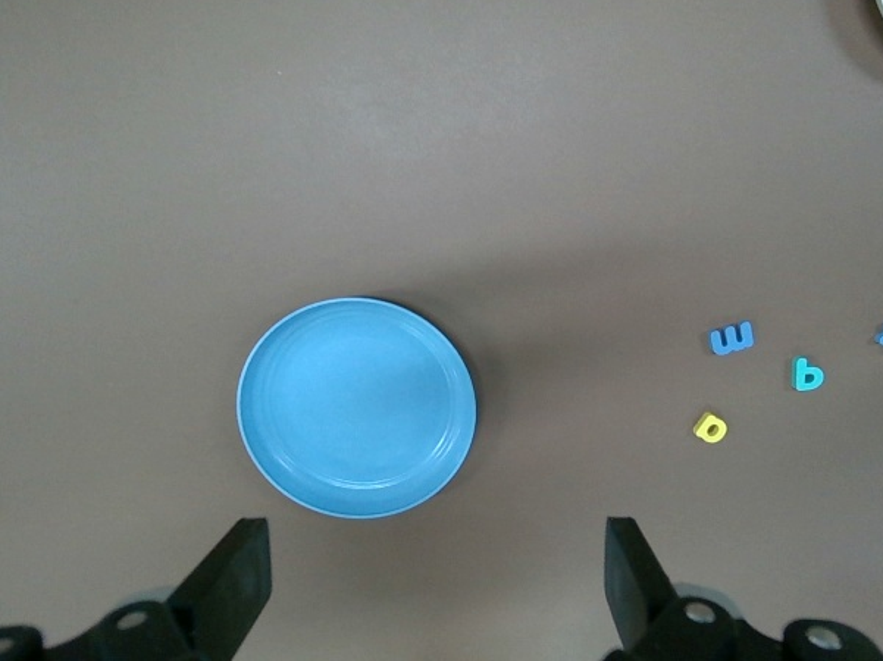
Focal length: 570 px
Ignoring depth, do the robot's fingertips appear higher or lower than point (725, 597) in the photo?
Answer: Higher.
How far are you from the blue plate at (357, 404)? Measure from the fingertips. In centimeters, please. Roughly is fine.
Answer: 34 centimetres.
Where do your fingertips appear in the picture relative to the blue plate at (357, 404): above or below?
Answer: Below.
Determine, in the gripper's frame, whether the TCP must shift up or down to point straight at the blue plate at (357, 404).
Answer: Down.
